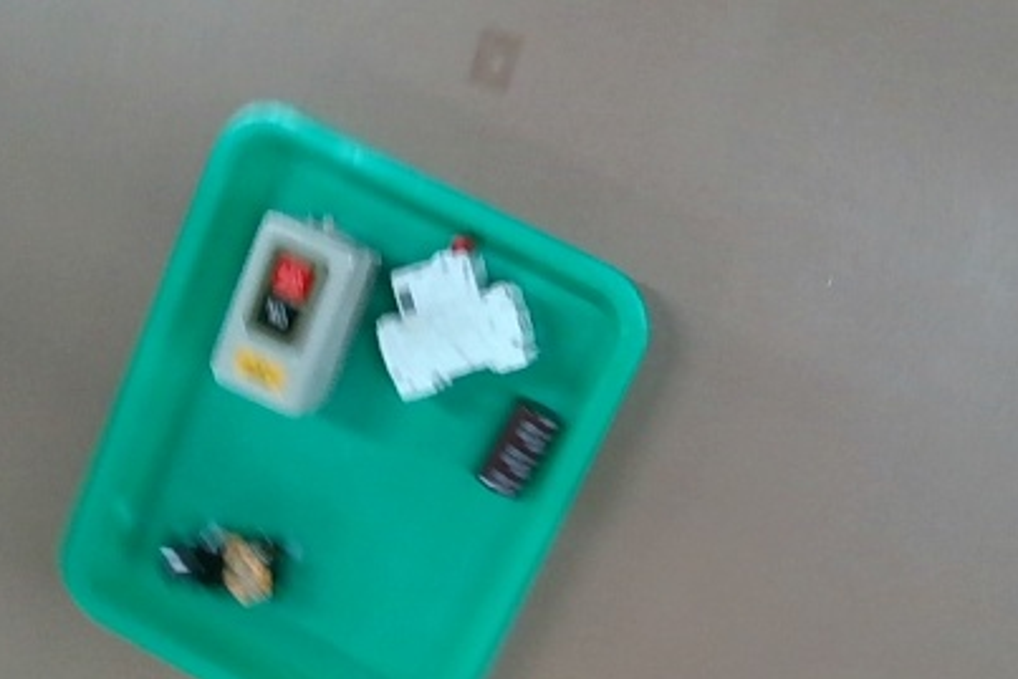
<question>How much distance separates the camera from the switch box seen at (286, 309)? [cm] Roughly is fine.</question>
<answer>52 centimeters</answer>
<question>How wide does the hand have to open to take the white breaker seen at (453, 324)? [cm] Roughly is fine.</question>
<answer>8 centimeters</answer>
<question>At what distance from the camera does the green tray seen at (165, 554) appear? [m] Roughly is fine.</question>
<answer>0.59 meters</answer>
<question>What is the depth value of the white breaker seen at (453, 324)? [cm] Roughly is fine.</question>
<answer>53 centimeters</answer>
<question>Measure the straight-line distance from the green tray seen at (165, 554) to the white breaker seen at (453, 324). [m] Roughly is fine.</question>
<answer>0.23 meters</answer>
